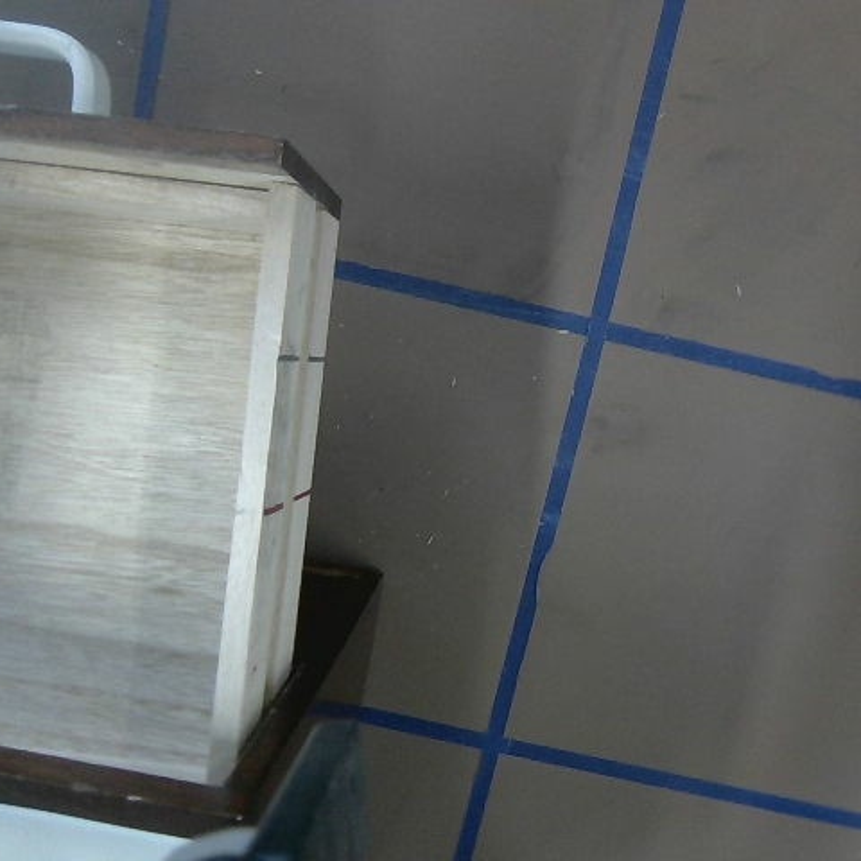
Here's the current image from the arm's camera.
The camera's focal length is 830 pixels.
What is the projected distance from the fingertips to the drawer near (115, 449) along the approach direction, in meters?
0.162 meters.
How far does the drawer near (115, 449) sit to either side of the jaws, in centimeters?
From here, 18.0 centimeters to the left.
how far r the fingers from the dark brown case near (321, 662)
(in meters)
I estimate 0.218 meters.
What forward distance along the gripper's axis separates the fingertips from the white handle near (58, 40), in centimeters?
13.3 centimeters ahead.
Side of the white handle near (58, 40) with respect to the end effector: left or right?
From what I can see, left.
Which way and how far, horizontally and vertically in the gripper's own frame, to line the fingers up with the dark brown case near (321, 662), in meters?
Move the gripper 0.108 meters to the left and 0.057 meters down.
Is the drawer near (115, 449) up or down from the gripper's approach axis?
In gripper coordinates, pointing straight at the drawer near (115, 449) requires the gripper to move up.
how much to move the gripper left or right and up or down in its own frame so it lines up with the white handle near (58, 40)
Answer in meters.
The alignment correction needed for the white handle near (58, 40) in the tool frame is 0.177 meters to the left and 0.176 meters up.
